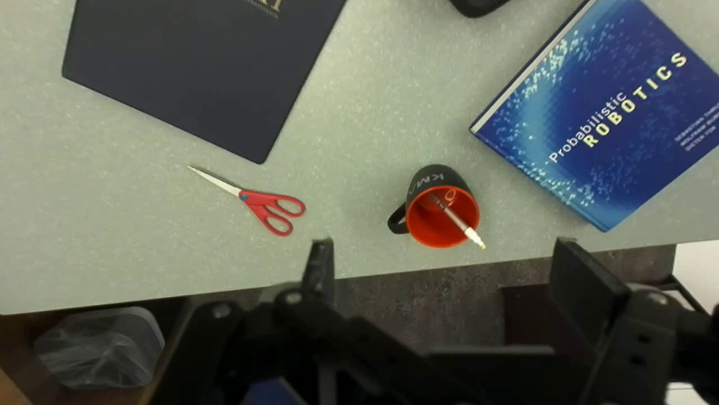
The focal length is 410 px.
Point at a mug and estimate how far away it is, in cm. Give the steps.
Location: (428, 224)
Opposite edges: (420, 243), (460, 176)
Span in pixels = sqrt((460 - 420)^2 + (243 - 176)^2) = 78 px
Physical span: about 9.7 cm
Distance from the camera = focal length * physical span / span in pixels = 410 * 9.7 / 78 = 51.0 cm
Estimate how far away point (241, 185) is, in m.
0.594
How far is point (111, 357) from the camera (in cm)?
135.2
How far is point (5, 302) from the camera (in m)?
0.742
